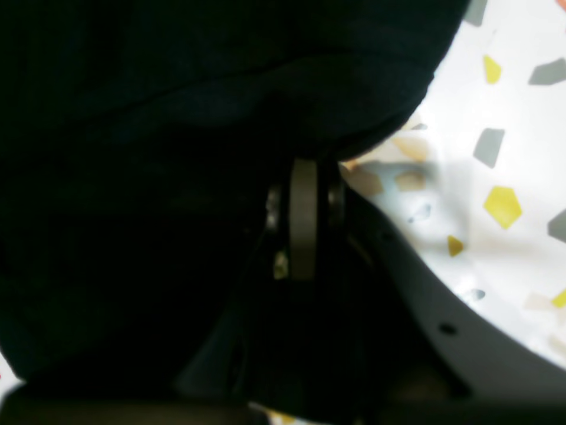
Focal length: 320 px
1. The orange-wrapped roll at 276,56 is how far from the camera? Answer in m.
Not visible
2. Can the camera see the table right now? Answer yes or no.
Yes
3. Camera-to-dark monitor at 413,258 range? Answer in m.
Dark monitor not found
